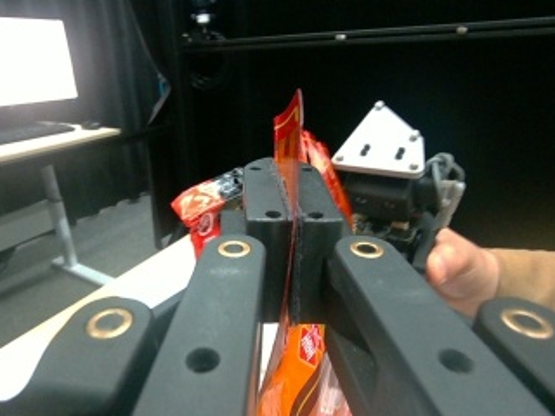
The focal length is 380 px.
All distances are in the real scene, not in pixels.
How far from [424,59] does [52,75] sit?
154.8 cm

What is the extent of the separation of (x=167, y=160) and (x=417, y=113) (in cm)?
99.4

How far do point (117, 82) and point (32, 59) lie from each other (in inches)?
35.35

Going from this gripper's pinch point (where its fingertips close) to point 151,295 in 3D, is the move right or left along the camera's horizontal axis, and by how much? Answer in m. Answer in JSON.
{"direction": "left", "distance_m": 0.193}

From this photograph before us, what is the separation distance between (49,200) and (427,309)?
197.4 cm

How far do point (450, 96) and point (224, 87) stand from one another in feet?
2.745

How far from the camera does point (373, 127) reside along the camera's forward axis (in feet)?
0.877

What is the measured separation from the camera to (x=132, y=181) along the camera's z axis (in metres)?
2.717

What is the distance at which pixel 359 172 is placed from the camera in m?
0.251

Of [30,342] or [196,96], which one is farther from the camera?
[196,96]

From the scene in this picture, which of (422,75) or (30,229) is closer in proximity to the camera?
(422,75)

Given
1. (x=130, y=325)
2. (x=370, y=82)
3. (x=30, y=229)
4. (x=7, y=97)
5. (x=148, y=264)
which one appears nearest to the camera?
(x=130, y=325)

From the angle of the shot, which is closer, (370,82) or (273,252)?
(273,252)

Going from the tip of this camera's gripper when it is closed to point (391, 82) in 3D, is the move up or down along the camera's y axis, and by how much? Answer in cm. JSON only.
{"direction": "up", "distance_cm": 37.6}

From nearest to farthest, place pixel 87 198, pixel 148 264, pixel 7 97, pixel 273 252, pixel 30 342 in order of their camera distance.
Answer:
1. pixel 273 252
2. pixel 30 342
3. pixel 148 264
4. pixel 7 97
5. pixel 87 198

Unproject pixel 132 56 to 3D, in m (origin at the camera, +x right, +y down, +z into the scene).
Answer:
(-0.987, -1.034, 2.494)

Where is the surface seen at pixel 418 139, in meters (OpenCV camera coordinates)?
(0.090, -0.044, 0.247)

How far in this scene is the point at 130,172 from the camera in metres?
2.693

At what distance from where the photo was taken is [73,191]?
2330mm

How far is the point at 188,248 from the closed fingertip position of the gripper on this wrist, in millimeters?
658

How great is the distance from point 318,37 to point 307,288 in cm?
122.2

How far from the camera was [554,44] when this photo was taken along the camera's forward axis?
94.4cm

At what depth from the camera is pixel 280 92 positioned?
137.8 cm

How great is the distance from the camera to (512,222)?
3.574ft

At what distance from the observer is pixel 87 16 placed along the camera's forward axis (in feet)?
7.114

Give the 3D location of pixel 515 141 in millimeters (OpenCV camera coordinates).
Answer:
(631, -178, 1037)

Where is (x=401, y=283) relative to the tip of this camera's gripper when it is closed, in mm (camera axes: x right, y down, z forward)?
(24, 17, -42)
